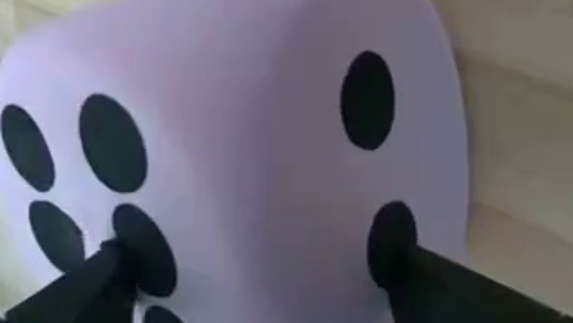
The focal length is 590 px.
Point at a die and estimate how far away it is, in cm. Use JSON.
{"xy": [236, 155], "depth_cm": 8.4}
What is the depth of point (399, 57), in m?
0.109
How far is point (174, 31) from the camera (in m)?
0.091
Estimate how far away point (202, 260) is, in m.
0.089
